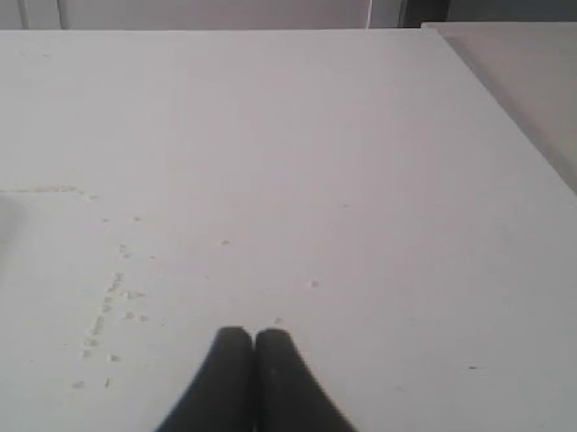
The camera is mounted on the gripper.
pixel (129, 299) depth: 0.363 m.
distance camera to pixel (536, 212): 0.446 m.
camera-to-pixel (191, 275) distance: 0.383 m.
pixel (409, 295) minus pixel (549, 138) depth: -0.168 m.
